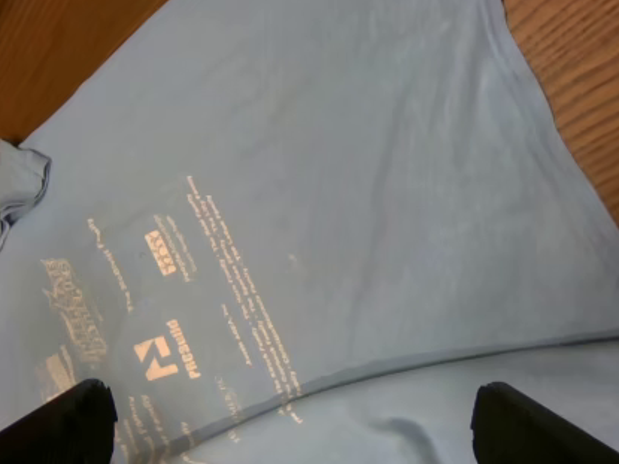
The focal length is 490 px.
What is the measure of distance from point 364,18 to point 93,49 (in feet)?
0.83

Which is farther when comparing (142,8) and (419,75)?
(142,8)

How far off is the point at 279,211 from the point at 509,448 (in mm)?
301

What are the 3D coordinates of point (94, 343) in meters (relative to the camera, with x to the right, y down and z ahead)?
(-0.217, 0.113, 0.480)

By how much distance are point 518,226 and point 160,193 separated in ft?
0.94

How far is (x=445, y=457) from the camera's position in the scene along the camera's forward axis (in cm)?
34.5

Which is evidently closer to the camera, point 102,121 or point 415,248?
point 415,248

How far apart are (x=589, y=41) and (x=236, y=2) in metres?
0.24

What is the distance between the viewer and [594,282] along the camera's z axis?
0.29m

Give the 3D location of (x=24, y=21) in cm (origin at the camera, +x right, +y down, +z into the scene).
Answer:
(-27.8, -20.5, 45.7)

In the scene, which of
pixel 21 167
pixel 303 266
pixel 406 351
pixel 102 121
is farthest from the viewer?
pixel 21 167

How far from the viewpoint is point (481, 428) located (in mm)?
95

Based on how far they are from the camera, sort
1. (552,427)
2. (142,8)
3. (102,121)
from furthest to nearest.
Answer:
(102,121)
(142,8)
(552,427)

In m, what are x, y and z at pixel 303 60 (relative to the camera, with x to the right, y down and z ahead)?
(-0.005, -0.124, 0.348)

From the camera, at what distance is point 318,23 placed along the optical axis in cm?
33.9

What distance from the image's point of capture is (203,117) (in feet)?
1.28

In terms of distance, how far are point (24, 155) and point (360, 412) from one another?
1.336 feet

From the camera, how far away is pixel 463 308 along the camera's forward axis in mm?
326

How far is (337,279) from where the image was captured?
360 millimetres

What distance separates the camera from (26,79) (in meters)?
0.47

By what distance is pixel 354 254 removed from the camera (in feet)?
1.16

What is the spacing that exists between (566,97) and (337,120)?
142mm

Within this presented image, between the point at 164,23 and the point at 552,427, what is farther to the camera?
the point at 164,23
